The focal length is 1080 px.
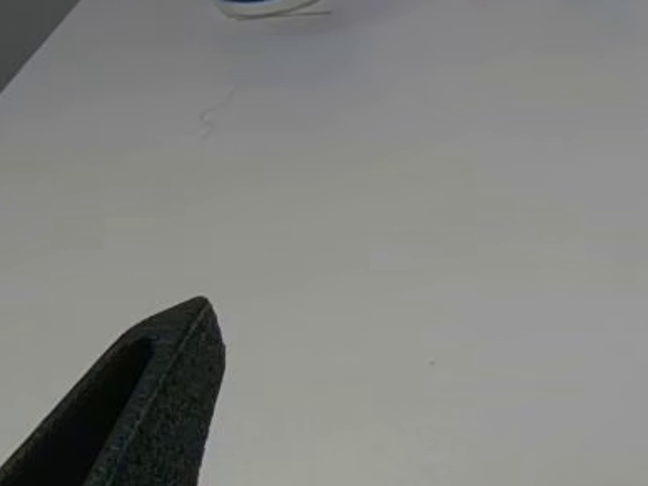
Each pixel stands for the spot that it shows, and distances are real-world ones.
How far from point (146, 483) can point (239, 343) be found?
0.247 m

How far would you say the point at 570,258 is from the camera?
0.341m

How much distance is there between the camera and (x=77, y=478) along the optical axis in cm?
9.7

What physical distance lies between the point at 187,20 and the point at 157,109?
3.28 inches

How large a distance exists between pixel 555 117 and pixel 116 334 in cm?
17.9

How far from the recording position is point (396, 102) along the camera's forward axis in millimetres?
450

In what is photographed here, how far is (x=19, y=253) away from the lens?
0.418 metres

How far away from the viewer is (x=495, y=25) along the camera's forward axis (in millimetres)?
485

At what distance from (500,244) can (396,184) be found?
0.059 metres

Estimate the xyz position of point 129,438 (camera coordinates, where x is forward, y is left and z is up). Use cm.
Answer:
(9.9, 1.6, -1.7)

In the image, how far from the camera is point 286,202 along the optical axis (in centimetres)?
40.7

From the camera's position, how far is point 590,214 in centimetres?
35.8

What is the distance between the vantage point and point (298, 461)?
298 millimetres

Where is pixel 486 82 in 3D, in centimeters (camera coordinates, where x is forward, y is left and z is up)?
(44.7, -6.8, 6.6)

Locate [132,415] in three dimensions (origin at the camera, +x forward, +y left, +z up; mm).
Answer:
(102, 17, -16)

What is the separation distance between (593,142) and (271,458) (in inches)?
6.85

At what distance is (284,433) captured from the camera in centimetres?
30.8

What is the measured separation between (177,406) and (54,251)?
0.314 m
